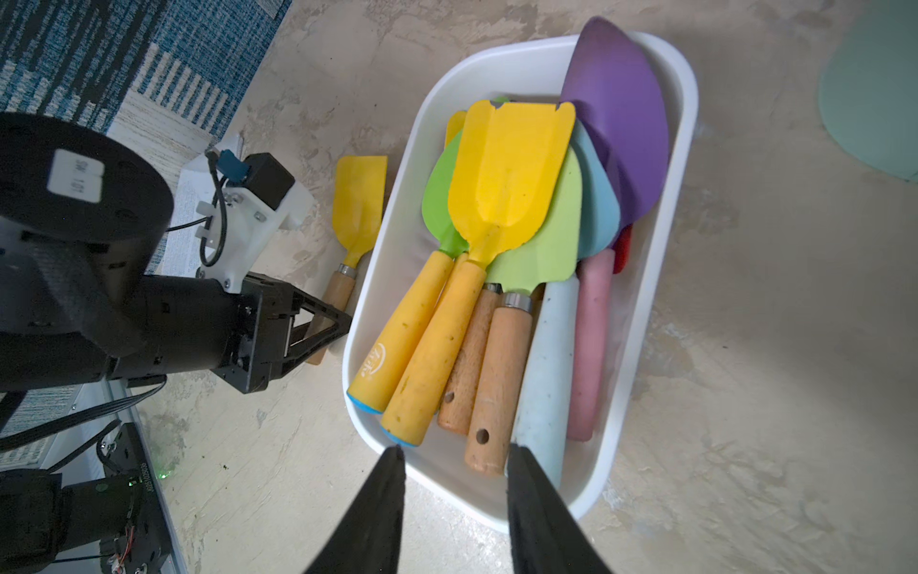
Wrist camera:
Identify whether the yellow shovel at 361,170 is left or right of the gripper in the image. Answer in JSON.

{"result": "left"}

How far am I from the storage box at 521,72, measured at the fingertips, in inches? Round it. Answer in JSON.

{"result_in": 9}

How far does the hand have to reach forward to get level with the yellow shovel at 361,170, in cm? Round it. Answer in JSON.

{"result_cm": 26}

